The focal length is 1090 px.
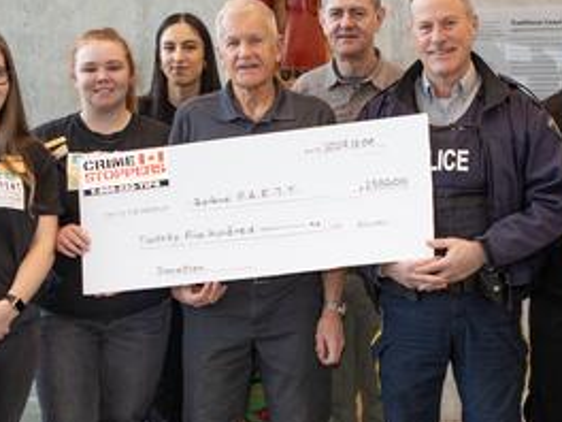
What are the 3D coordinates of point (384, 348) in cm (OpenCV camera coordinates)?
(27, 36, 283)

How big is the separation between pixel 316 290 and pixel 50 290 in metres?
0.73

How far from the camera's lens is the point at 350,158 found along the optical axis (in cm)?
280

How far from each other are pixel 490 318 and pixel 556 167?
409 millimetres

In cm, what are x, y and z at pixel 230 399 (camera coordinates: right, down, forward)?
(-13, 50, 285)

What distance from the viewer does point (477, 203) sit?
2.74 m

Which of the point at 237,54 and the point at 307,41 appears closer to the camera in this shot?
the point at 237,54

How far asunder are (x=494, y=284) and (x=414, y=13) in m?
0.71

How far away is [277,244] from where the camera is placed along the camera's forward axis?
9.23ft

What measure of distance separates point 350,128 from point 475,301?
0.54m

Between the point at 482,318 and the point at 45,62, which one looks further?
the point at 45,62

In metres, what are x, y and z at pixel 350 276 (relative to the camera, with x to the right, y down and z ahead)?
(0.21, 0.20, 3.34)

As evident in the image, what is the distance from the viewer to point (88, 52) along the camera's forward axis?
2.89 metres

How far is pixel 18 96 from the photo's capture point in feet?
9.36

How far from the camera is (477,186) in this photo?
2.73 meters

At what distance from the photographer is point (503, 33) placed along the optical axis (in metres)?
4.78

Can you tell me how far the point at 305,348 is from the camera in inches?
111

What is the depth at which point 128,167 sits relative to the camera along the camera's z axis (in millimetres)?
2896

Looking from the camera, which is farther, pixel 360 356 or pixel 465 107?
pixel 360 356

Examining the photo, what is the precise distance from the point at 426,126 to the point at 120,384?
1110 mm

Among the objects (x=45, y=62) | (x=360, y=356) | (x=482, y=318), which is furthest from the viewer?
(x=45, y=62)

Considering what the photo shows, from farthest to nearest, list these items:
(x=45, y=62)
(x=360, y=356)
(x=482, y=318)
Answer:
(x=45, y=62) → (x=360, y=356) → (x=482, y=318)

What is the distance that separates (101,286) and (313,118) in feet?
2.36
